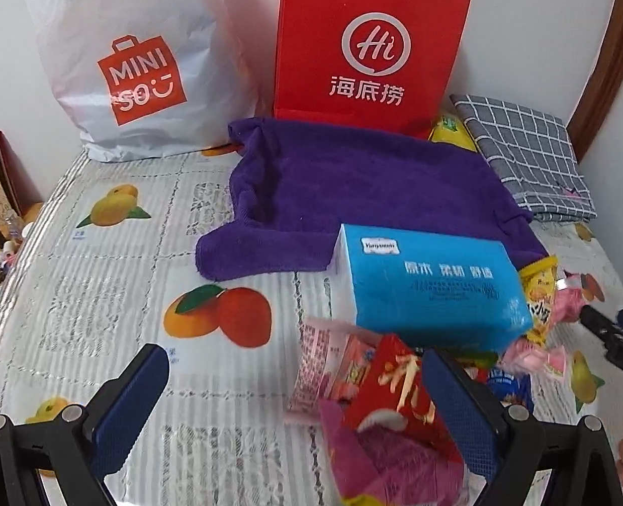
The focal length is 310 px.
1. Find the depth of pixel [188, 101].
29 centimeters
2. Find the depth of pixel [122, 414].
7 centimeters
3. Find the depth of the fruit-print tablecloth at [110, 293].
22 centimeters
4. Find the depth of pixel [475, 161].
39 centimeters
